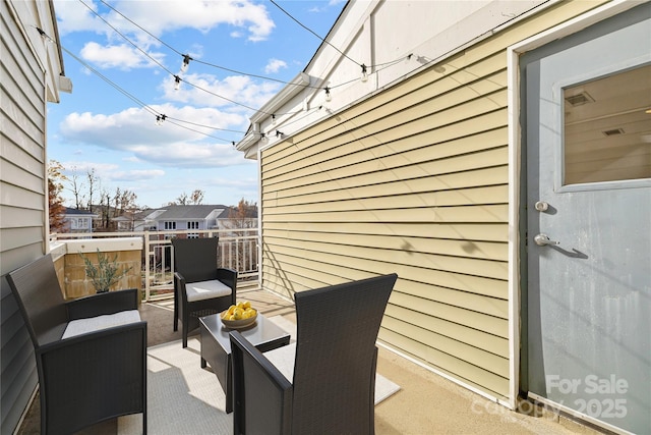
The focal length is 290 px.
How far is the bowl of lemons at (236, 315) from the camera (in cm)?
236.9
